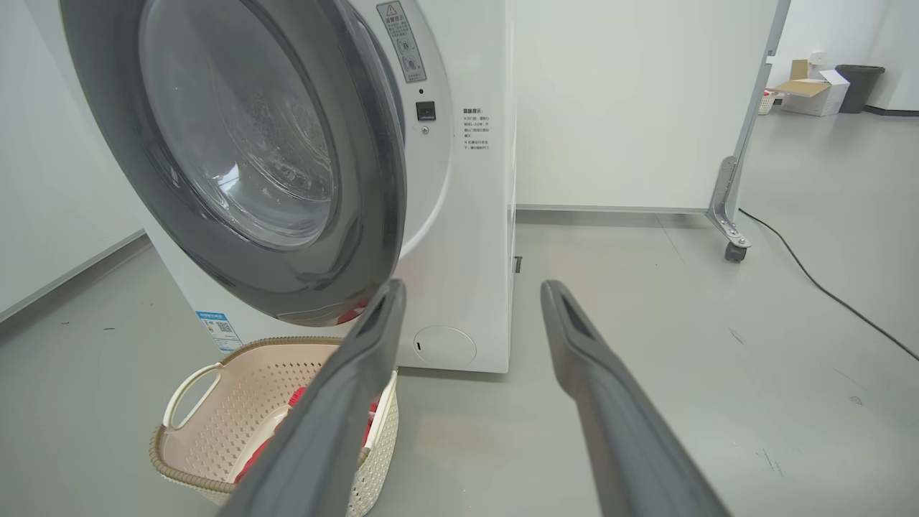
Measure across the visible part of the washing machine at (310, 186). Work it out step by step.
Actual size ≈ 47.8 cm
Edges: (133, 186), (513, 186)
Size in the image = 513 - 133 = 380 px
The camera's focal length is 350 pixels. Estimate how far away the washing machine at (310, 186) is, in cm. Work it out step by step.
Depth = focal length * actual size / size in the image = 350 * 47.8 / 380 = 44.0 cm
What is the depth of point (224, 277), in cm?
47.1
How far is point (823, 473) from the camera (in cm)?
43.7
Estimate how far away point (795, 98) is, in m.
2.08
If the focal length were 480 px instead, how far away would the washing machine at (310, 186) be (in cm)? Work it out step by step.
Depth = focal length * actual size / size in the image = 480 * 47.8 / 380 = 60.4 cm
